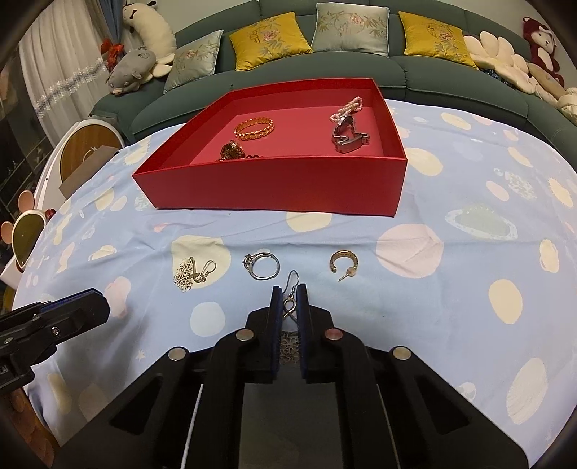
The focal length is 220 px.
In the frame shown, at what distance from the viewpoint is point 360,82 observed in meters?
0.258

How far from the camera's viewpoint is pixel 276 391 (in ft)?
0.303

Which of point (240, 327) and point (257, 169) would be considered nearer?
point (240, 327)

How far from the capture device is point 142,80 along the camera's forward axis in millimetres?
907

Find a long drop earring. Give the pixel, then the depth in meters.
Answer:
(290,310), 0.120 meters

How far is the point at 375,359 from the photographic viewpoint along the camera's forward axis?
67 millimetres

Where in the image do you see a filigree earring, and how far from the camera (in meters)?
(191, 272), 0.151 meters

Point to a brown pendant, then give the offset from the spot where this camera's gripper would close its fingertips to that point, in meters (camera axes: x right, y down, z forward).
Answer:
(230, 151), offset (-0.065, -0.128, 0.100)

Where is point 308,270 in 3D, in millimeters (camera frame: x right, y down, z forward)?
(12, 23, 135)

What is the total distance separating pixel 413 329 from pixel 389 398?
0.186ft

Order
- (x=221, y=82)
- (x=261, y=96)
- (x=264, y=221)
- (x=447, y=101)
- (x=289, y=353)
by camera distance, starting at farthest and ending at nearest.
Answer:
(x=221, y=82)
(x=447, y=101)
(x=261, y=96)
(x=264, y=221)
(x=289, y=353)

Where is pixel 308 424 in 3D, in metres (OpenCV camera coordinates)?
(0.010, 0.093, 0.078)

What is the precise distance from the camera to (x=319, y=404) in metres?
0.085

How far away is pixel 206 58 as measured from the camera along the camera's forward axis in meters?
0.940

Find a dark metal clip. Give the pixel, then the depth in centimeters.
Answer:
[348, 139], 21.4 centimeters

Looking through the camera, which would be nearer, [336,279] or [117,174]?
[336,279]

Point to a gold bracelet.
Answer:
(254,128)

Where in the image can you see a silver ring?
(263, 266)

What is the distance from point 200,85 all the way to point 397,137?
1.129m

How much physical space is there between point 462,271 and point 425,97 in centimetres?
84.3

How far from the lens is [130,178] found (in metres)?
0.290

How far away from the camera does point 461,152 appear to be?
186 millimetres

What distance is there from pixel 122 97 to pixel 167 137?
109.8cm
